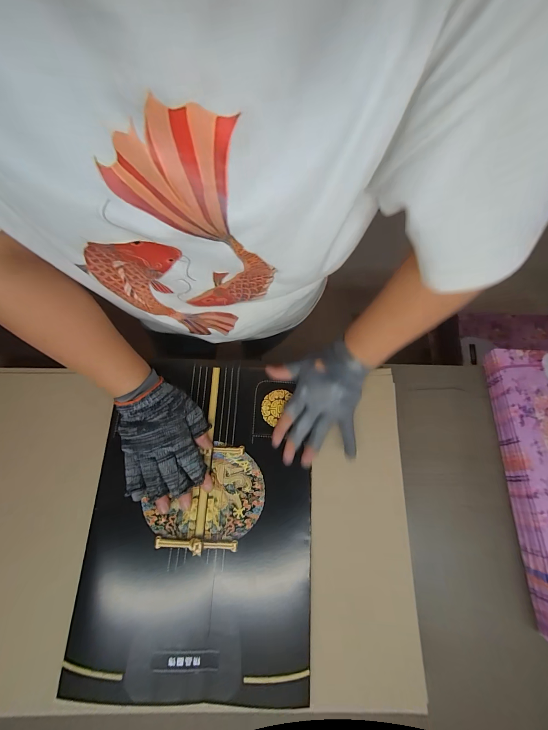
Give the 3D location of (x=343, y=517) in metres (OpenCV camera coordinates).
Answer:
(0.092, 0.201, 0.381)

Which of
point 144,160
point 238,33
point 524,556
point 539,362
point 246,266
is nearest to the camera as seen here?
point 238,33

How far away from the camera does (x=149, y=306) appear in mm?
301

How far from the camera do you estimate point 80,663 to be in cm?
33.4

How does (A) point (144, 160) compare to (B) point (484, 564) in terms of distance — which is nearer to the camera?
(A) point (144, 160)

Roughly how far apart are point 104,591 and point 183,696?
0.144m

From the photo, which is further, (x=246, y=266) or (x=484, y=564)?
(x=484, y=564)

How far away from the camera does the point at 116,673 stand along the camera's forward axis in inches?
12.92

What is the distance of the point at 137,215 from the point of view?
0.175 m

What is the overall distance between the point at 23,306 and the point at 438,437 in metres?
0.584

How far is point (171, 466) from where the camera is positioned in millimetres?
363

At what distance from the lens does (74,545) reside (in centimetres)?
41.0

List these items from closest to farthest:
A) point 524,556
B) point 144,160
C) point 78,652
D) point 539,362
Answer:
point 144,160
point 78,652
point 524,556
point 539,362

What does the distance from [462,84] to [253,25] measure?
98 mm

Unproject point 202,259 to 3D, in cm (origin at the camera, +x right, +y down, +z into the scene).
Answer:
(-5.8, -8.5, 23.1)

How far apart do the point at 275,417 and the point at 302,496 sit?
0.364ft

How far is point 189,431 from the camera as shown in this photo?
14.98 inches

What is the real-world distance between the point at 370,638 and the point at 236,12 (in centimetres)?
54.3

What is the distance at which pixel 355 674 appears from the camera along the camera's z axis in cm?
33.7

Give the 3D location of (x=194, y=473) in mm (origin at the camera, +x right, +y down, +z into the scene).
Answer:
(-101, 139, 367)

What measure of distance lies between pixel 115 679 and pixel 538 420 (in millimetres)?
646

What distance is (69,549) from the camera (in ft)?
1.327
